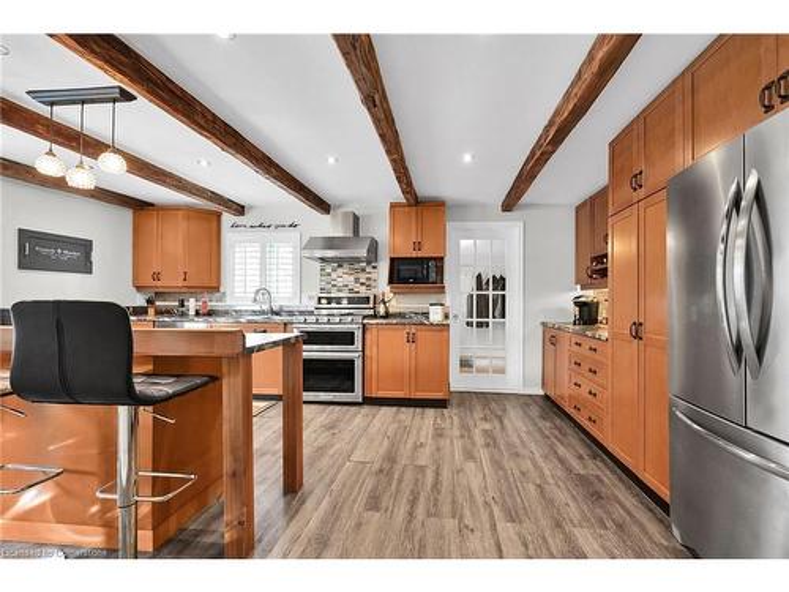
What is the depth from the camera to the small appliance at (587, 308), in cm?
407.0
